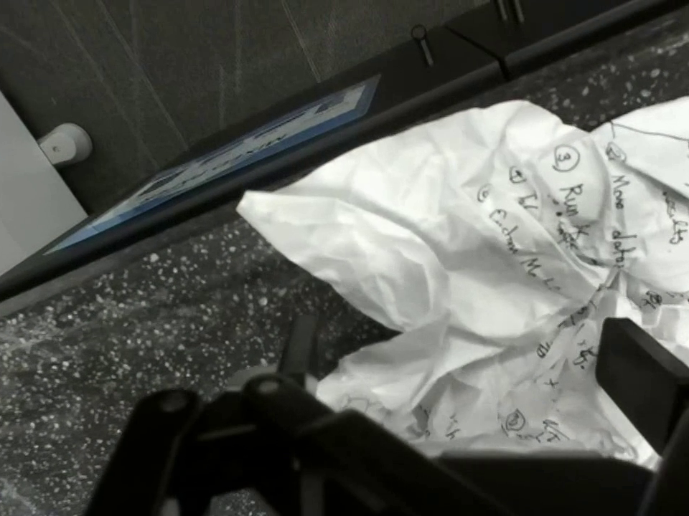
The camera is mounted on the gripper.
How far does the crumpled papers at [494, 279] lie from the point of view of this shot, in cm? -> Around 17.2 cm.
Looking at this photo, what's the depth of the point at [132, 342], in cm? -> The point at [132, 342] sits about 21.4 cm away.
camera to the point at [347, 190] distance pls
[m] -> It's roughly 0.173 m from the lens.
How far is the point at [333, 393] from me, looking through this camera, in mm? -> 167 mm, roughly.
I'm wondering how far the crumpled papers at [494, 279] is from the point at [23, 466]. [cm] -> I'd say 23.6 cm.
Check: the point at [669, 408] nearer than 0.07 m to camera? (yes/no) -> No
